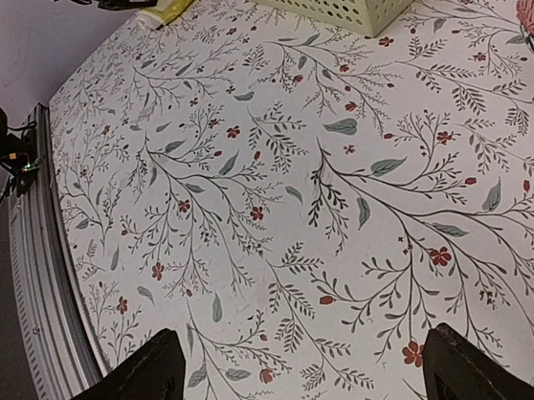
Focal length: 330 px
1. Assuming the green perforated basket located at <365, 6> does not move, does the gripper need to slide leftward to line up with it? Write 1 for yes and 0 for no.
0
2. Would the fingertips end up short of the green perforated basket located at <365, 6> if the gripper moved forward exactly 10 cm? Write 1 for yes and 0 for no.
1
